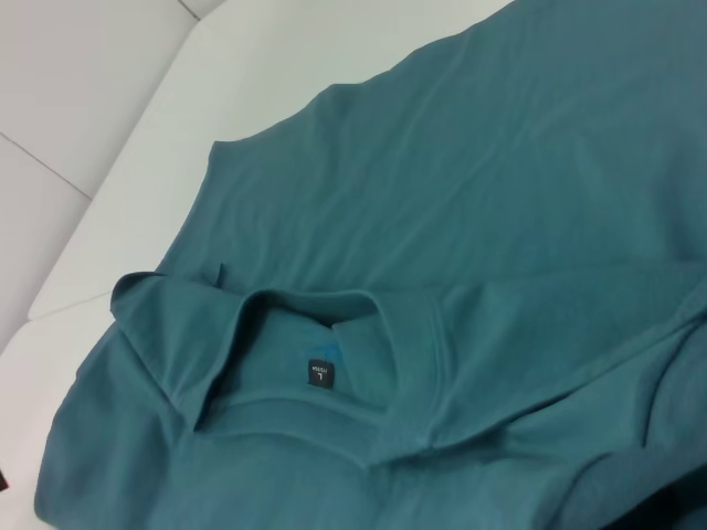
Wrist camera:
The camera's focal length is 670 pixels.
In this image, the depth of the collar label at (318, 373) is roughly 38 centimeters.
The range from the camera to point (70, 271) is 81 centimeters.
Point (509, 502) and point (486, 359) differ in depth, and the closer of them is point (509, 502).
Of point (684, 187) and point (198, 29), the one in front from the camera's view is point (684, 187).
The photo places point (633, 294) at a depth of 28 centimeters.
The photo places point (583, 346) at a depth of 28 centimeters.
